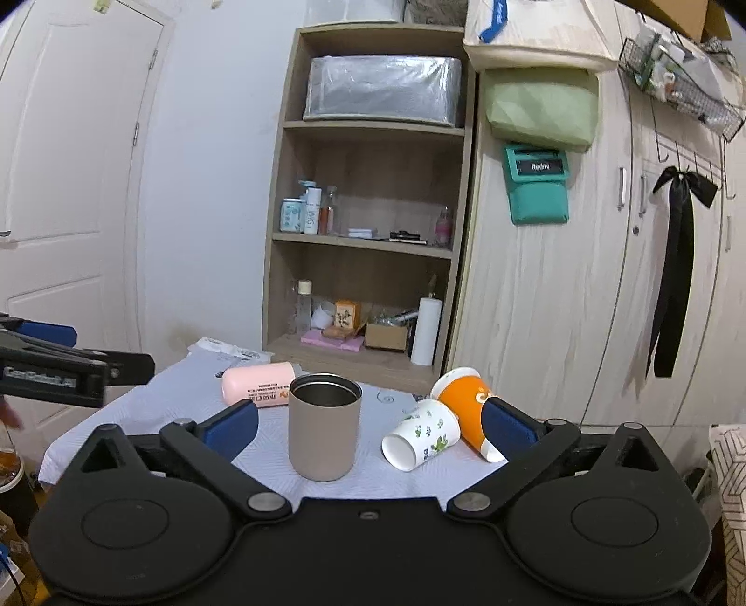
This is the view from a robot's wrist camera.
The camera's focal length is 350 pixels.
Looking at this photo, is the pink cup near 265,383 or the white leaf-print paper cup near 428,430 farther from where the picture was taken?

the pink cup

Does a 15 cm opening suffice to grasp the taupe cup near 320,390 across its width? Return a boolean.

true

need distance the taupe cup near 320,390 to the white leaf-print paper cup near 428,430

13.4 cm

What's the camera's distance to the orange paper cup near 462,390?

46.8 cm

